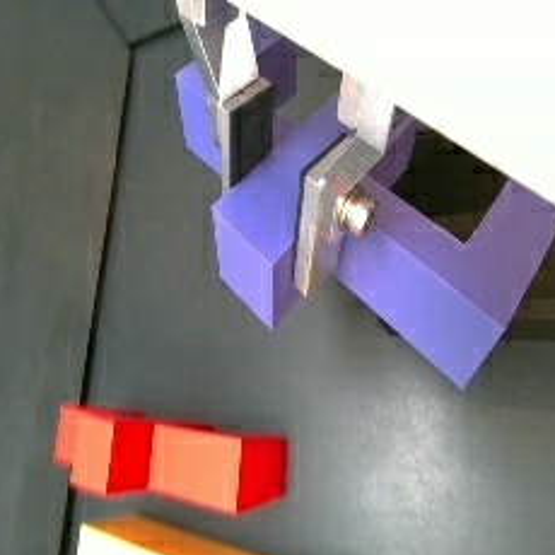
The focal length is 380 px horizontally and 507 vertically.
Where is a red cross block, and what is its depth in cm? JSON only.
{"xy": [223, 474], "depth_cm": 21.1}
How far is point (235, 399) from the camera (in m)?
0.291
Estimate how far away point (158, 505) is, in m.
0.309
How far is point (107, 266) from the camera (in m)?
0.380
